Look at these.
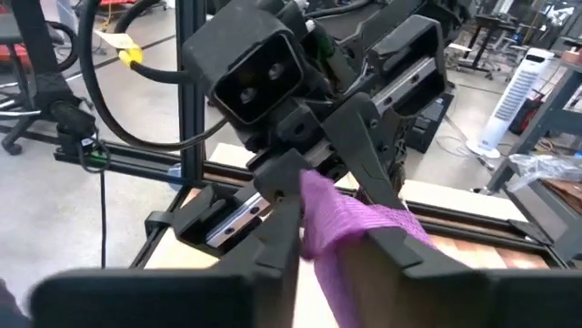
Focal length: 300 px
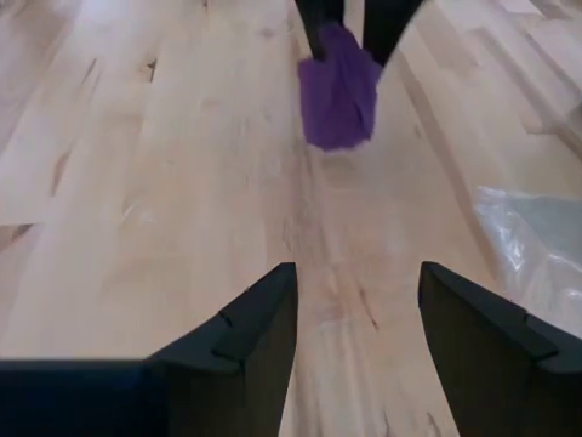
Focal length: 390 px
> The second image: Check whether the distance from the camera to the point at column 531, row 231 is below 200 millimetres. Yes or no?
no
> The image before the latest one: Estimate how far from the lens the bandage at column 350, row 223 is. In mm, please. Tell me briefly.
Depth: 84 millimetres.
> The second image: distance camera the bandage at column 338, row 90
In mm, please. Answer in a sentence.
Its depth is about 237 millimetres.
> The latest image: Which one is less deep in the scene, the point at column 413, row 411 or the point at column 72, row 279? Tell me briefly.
Should be the point at column 413, row 411.
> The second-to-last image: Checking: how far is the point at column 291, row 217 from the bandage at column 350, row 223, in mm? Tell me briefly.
Somewhere around 17 millimetres.
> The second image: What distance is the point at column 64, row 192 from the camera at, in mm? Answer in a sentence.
Its depth is about 263 millimetres.
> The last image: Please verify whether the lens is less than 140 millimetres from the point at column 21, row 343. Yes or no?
no
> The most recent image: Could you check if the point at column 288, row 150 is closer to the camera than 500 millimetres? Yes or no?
yes
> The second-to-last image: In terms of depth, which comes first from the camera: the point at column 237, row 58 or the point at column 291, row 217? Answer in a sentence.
It looks like the point at column 291, row 217 is nearer.
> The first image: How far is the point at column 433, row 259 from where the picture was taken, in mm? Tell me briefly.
62 millimetres, roughly.
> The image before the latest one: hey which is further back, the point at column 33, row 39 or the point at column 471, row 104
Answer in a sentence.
I think the point at column 471, row 104.
